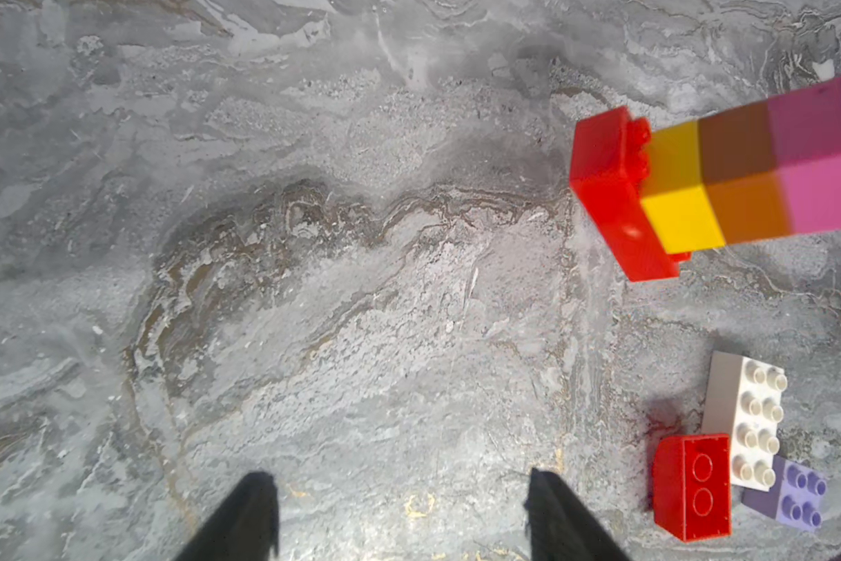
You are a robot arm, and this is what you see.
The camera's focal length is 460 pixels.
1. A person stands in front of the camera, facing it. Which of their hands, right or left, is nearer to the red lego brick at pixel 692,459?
left
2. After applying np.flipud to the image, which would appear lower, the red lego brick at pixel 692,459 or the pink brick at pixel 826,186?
the pink brick
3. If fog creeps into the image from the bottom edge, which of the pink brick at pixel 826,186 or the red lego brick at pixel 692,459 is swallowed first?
the red lego brick
